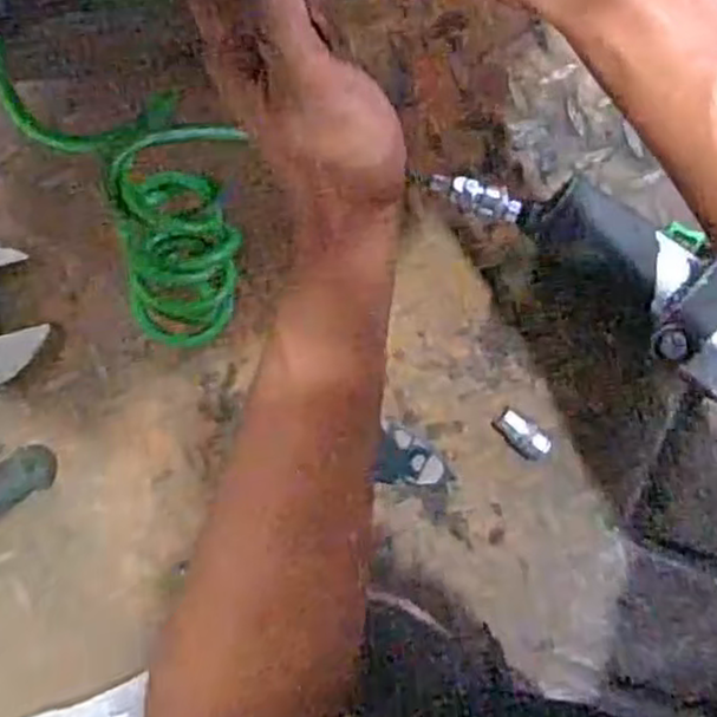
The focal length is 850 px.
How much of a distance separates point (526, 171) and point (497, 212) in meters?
0.043

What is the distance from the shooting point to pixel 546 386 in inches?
23.42

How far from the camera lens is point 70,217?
57.8 centimetres

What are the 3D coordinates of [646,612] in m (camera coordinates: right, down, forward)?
(0.213, 0.182, 0.635)

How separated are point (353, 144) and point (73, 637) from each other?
19.22 inches

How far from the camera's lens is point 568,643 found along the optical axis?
25.12 inches

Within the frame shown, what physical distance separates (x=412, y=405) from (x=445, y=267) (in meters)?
0.101

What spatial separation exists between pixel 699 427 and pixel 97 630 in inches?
17.74

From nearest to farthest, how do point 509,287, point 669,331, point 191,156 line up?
point 191,156, point 669,331, point 509,287

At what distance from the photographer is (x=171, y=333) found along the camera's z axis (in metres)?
0.515

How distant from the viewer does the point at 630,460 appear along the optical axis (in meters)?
0.609

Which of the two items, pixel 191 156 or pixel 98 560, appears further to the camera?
pixel 98 560

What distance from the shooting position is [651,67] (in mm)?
280

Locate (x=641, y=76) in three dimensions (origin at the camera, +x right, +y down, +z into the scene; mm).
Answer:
(101, -101, 283)

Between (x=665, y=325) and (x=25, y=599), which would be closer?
(x=665, y=325)

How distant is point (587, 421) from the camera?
1.969 ft

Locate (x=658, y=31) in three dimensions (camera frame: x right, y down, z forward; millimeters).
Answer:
(106, -115, 276)

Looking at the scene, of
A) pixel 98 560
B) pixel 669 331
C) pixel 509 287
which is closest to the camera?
pixel 669 331

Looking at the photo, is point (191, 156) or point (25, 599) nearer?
point (191, 156)

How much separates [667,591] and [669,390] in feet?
0.502

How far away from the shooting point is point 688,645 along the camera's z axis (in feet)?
2.106

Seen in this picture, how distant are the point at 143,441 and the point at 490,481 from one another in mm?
247

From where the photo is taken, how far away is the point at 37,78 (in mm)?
392
